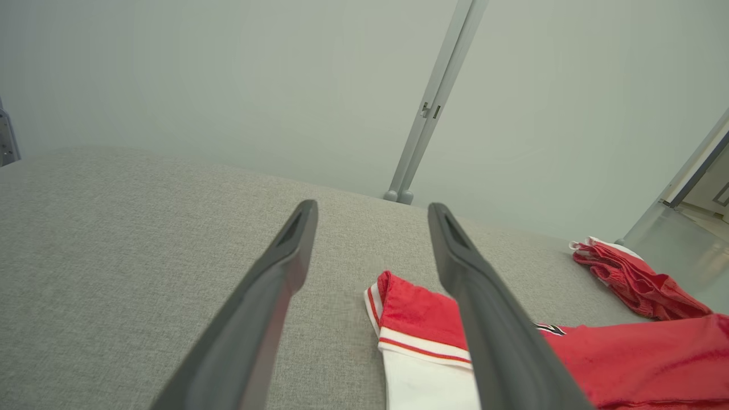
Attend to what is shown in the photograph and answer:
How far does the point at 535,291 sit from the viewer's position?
0.348 metres

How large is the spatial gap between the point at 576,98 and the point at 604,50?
12.8 cm

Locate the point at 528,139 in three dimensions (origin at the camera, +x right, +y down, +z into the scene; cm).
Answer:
(46.5, -15.7, 78.0)

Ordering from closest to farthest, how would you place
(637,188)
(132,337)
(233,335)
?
(233,335)
(132,337)
(637,188)

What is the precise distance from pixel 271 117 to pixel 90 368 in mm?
584

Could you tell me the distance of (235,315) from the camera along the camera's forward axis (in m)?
0.060

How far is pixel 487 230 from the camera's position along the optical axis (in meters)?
0.479

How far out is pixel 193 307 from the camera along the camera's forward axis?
0.209 meters

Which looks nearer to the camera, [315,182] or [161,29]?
[161,29]

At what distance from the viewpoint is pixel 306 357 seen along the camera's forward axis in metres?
0.202

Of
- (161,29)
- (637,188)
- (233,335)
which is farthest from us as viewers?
(637,188)

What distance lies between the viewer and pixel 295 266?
0.079 m

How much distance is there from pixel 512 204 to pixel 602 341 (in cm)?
67.3

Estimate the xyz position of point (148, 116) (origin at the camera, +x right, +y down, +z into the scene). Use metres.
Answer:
(-0.496, -0.181, 0.625)

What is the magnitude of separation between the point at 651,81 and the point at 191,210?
1138 mm

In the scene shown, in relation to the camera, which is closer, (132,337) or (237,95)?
(132,337)

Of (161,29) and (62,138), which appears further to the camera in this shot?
(62,138)

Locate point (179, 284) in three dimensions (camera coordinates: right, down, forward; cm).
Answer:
(-15.0, 7.2, 22.1)

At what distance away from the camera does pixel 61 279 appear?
196 mm

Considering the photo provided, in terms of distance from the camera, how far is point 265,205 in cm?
34.5

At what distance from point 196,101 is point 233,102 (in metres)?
0.080

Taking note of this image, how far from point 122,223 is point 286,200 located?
0.171 meters

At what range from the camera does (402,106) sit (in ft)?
2.255
